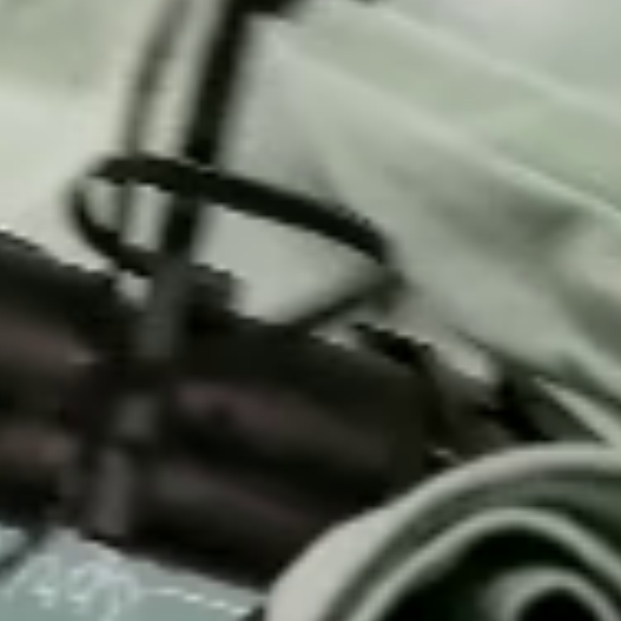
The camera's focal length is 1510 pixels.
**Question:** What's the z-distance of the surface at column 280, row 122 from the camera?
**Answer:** 41.9 centimeters

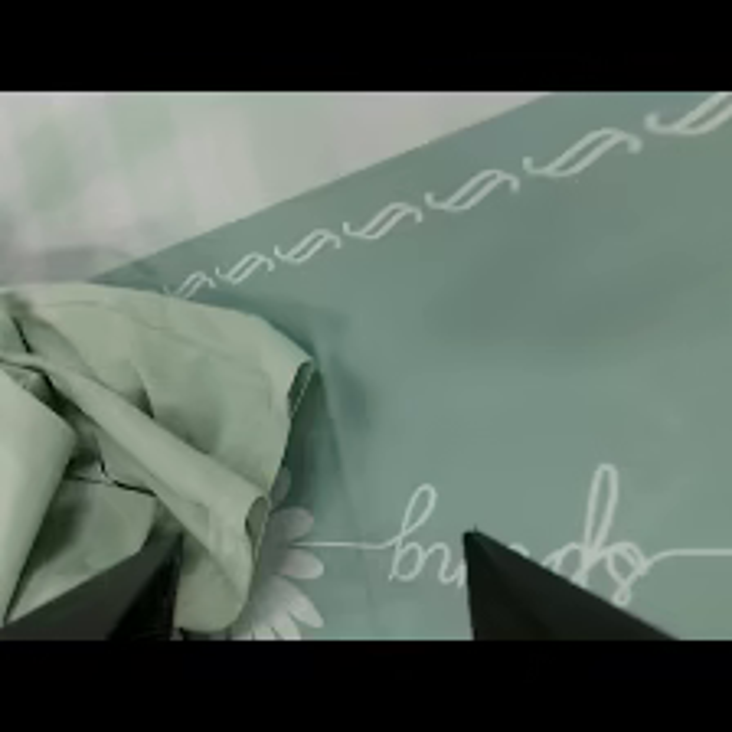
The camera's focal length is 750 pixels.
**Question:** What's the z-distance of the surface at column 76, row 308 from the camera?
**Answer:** 34.9 centimeters

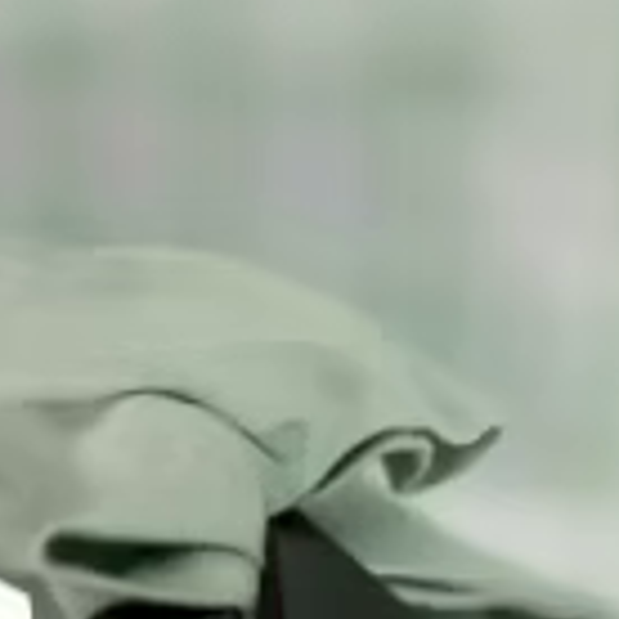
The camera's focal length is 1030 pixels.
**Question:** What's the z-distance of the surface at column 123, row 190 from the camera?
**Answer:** 38.6 centimeters

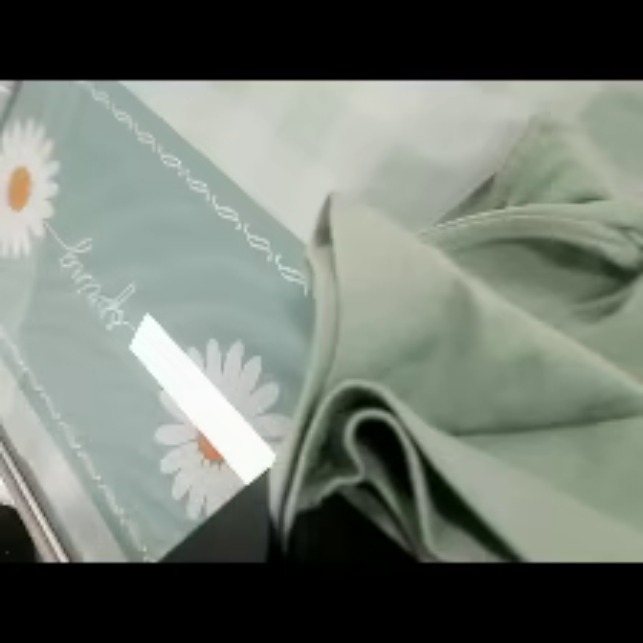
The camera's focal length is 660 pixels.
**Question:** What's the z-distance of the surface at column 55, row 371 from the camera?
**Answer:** 55.2 centimeters

